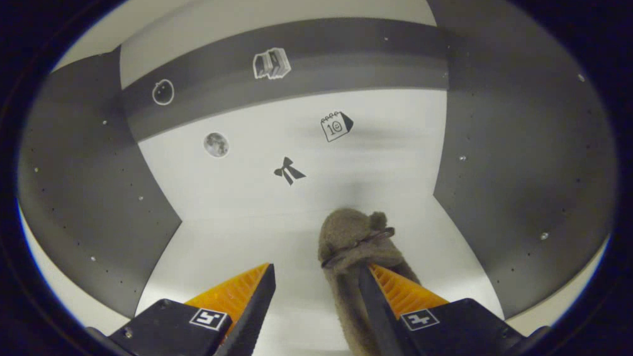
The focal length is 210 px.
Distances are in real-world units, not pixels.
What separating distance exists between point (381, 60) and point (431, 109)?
0.350ft

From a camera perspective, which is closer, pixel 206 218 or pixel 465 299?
pixel 465 299

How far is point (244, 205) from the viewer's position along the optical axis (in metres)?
0.318

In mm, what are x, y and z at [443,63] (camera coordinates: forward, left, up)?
(191, -174, 182)

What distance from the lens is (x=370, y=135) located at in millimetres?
264

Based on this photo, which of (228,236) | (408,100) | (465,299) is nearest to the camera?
(465,299)

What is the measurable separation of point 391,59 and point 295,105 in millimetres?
146

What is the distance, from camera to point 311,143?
0.880 ft

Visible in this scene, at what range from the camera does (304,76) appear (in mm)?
219

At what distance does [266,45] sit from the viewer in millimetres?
192

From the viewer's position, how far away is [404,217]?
0.964 ft

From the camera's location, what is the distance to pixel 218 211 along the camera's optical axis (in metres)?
0.323

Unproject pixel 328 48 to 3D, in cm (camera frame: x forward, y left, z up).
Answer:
(19.9, -1.5, 18.2)

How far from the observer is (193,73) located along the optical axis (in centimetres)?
19.8

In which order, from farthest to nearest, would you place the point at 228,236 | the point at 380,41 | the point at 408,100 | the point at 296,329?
1. the point at 228,236
2. the point at 408,100
3. the point at 380,41
4. the point at 296,329

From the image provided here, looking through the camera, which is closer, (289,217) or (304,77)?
(304,77)

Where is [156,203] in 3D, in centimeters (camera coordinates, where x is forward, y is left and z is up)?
(27.5, 28.7, -4.7)

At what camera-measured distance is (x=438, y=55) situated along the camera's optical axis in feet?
0.617

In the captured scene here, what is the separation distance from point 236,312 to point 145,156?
0.333 meters

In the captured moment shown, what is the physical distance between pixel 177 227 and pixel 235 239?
0.145 m

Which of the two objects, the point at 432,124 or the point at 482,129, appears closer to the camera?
the point at 482,129

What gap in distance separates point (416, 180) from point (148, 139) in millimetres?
452

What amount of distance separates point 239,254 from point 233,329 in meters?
0.230
